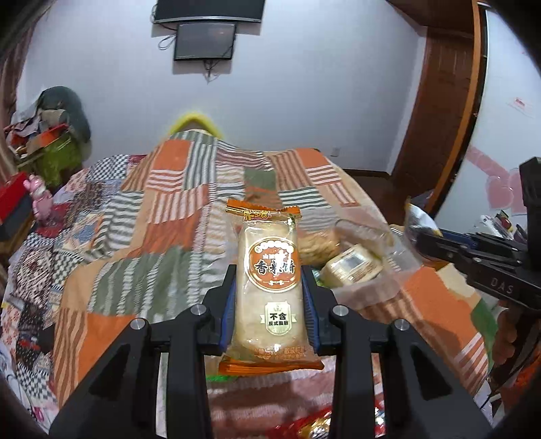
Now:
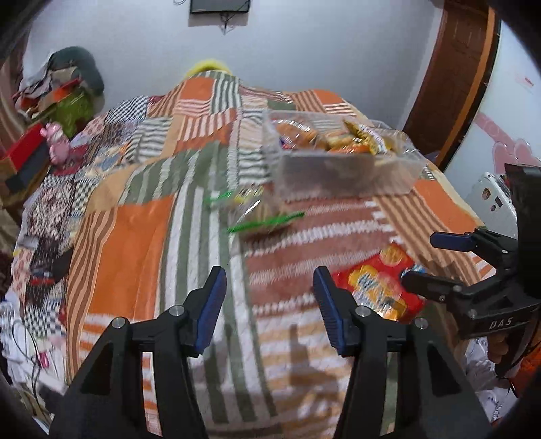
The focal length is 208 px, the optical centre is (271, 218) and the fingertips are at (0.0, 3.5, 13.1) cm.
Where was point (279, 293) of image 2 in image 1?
[236, 432]
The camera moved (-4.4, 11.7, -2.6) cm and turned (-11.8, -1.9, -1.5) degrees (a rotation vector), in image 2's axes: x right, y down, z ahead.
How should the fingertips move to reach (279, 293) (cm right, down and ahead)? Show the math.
Match in image 1: (236, 432)
Lens distortion: too large to triangulate
Estimated depth ≈ 19.8 cm
Right of the camera ≈ 0.7 cm
Down from the camera ≈ 7.5 cm
From the fingertips = (right, down, depth) − fingertips = (0.7, 7.5, 19.8) − (0.0, 3.5, 13.1) = (0.7, 4.0, 6.7) cm
If I closed now, would that point be between the fingertips? no
